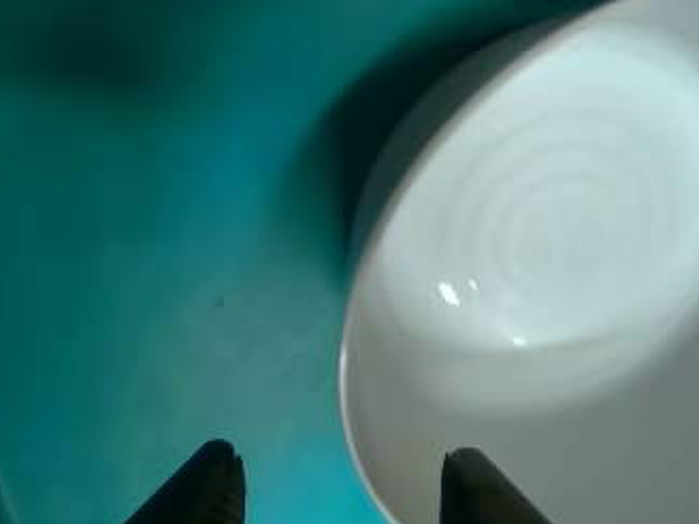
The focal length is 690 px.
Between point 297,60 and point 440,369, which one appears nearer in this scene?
point 297,60

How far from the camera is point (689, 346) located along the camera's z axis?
0.170m

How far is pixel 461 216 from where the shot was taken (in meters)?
0.152

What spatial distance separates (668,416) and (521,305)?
4.4 centimetres

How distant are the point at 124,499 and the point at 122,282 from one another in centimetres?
6.0

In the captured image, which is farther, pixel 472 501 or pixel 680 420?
pixel 680 420

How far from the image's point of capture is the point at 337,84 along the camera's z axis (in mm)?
138

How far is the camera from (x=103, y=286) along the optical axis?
147 millimetres

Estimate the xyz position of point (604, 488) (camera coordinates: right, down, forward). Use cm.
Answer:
(5.7, 5.1, 15.8)

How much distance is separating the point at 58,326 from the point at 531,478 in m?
0.110

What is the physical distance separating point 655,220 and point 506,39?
0.059 m

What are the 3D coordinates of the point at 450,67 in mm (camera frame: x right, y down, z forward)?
(21, -40, 141)

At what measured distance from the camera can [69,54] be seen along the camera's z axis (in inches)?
4.96

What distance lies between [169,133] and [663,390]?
13.0cm

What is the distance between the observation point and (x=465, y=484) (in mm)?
83

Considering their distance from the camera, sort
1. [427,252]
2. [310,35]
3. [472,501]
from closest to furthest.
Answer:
[472,501] < [310,35] < [427,252]

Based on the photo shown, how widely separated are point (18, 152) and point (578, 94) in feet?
0.372

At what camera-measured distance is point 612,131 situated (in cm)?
14.9

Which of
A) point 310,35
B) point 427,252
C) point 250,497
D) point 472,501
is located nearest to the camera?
point 472,501

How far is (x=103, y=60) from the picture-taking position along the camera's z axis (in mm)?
128

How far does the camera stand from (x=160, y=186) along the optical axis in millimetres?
140

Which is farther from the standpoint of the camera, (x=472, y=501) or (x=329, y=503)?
(x=329, y=503)

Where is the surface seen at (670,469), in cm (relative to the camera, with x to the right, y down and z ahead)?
(7.3, 4.7, 15.9)
